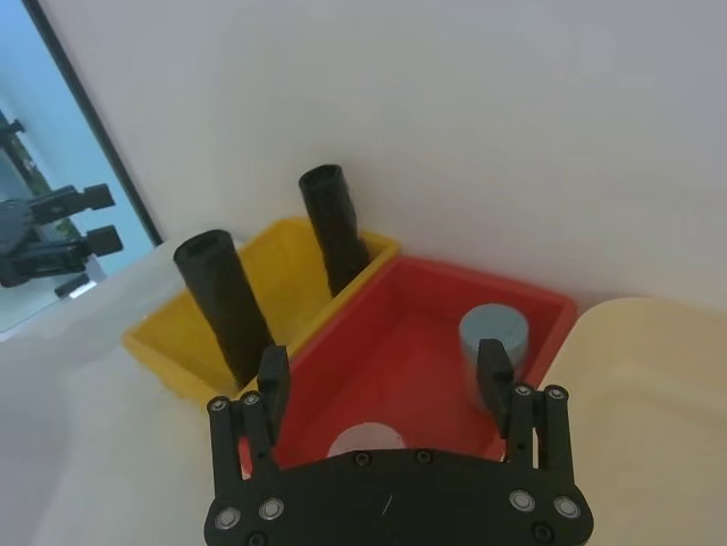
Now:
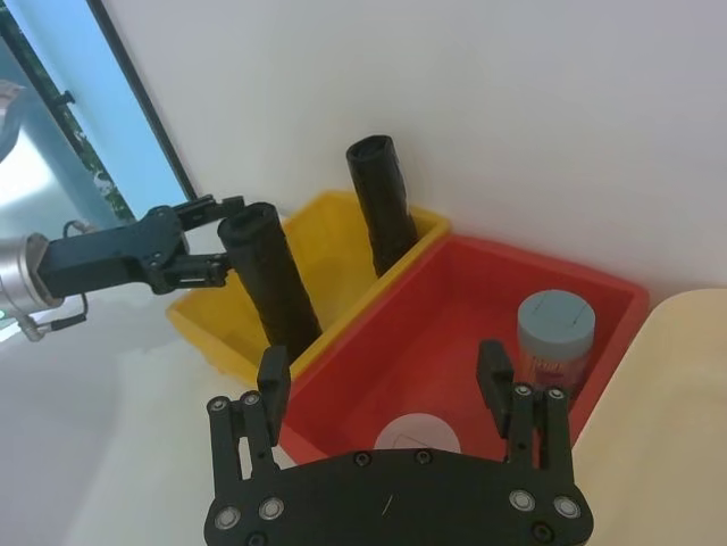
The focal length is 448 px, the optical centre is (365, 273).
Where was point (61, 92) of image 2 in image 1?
[10, 121]
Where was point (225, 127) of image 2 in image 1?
[181, 157]
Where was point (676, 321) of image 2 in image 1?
[598, 328]
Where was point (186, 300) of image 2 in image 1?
[143, 327]
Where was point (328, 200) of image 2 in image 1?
[284, 226]
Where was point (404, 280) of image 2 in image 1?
[356, 300]
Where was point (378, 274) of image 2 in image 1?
[333, 294]
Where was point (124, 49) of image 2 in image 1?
[78, 80]
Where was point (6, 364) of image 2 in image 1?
out of view
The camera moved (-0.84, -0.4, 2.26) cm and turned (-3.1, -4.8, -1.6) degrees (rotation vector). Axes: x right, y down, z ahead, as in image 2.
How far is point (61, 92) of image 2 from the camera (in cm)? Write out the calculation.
Match in image 1: (10, 121)
Lens distortion: small
With the camera's turn undone = (10, 121) rotated by (3.1, 4.8, 1.6) degrees = (66, 94)
Shift in x = 66 − 61 = 5 px, too small to triangulate
Depth by eye ≈ 124.3 cm
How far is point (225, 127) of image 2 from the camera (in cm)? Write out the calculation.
Match in image 1: (181, 157)
Lens distortion: small
With the camera's turn undone = (181, 157) rotated by (3.1, 4.8, 1.6) degrees = (225, 130)
Shift in y = 130 − 127 = 3 px, too small to triangulate
Depth by eye ≈ 62.5 cm
